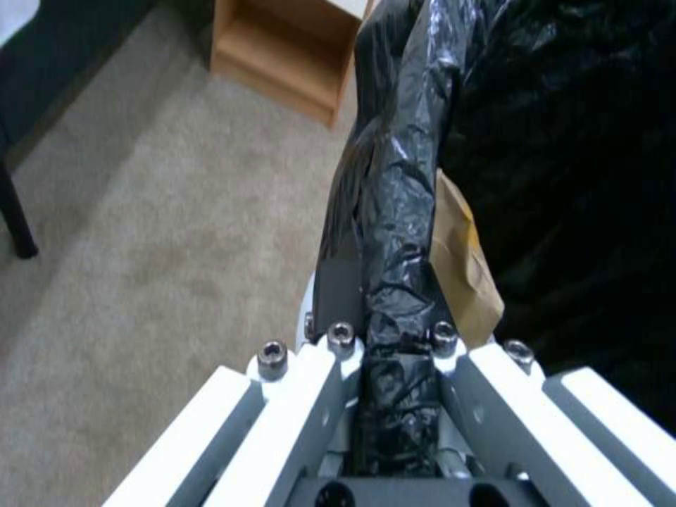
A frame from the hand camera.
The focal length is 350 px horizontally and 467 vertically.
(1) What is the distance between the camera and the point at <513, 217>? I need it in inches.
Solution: 9.2 inches
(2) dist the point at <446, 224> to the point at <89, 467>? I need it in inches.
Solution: 22.0 inches
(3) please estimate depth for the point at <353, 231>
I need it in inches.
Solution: 4.8 inches
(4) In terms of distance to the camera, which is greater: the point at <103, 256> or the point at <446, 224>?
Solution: the point at <103, 256>
